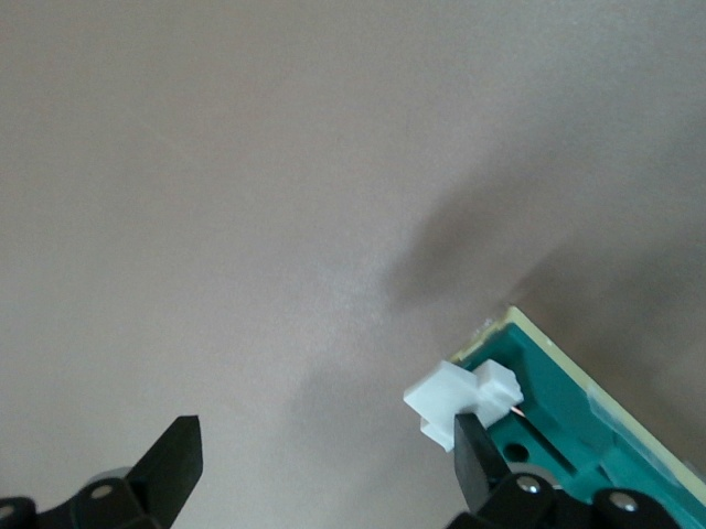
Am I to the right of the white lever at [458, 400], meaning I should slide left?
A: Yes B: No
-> B
